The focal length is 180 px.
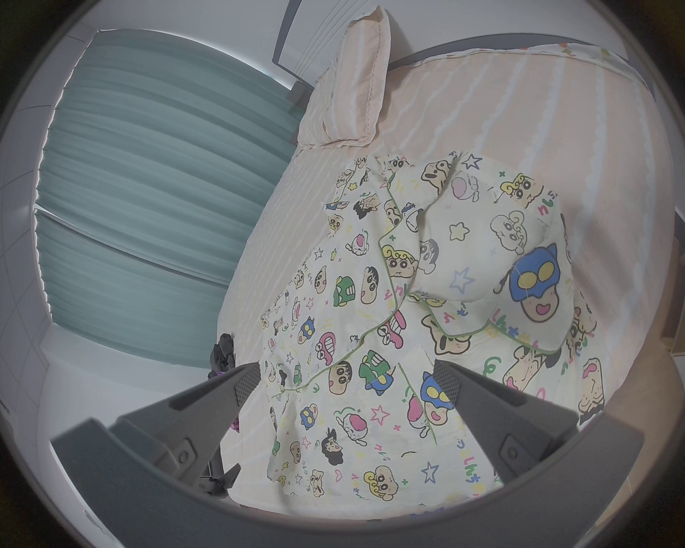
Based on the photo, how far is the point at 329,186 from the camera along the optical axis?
0.46 meters

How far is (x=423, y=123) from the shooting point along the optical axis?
265 millimetres

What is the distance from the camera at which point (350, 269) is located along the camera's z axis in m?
0.29

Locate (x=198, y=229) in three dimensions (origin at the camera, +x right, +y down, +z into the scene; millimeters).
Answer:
(-1193, -376, 1268)

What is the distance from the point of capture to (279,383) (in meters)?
0.36

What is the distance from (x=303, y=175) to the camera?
0.69m

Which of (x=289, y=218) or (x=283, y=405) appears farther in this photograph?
(x=289, y=218)

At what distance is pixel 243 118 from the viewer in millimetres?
1002

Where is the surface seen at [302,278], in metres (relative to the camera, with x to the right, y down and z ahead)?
(-0.087, 0.009, 0.402)

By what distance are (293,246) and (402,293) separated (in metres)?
0.39

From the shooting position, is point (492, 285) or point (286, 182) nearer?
point (492, 285)

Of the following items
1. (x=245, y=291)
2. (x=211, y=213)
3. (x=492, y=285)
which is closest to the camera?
(x=492, y=285)

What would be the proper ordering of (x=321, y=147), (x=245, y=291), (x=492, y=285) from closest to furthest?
(x=492, y=285)
(x=321, y=147)
(x=245, y=291)

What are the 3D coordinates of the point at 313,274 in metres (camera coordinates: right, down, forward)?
(-0.057, 0.000, 0.373)

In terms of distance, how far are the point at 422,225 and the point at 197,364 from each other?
305.8 cm

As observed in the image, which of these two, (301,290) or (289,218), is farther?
(289,218)

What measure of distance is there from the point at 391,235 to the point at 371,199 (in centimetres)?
9.4

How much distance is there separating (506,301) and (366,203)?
0.24m

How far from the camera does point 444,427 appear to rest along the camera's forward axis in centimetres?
12.2

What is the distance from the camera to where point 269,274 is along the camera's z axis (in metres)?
0.61

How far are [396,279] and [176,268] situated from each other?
1895 mm

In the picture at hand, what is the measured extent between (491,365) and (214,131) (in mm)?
1738

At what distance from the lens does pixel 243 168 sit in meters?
1.20
